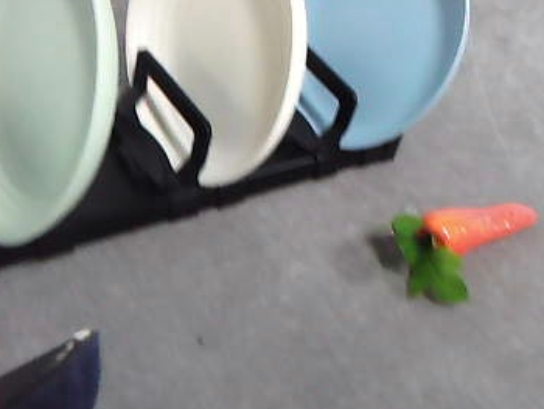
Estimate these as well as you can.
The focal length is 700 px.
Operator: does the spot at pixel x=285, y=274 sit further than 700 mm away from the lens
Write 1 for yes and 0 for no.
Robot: 0
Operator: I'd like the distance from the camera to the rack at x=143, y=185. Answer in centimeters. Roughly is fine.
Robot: 54 cm
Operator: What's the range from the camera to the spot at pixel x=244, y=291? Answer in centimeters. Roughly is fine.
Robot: 50 cm
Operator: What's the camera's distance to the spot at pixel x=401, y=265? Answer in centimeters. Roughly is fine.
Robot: 55 cm
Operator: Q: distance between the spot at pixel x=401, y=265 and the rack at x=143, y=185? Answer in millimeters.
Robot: 207 mm
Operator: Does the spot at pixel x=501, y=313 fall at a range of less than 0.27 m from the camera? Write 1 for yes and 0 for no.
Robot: 0
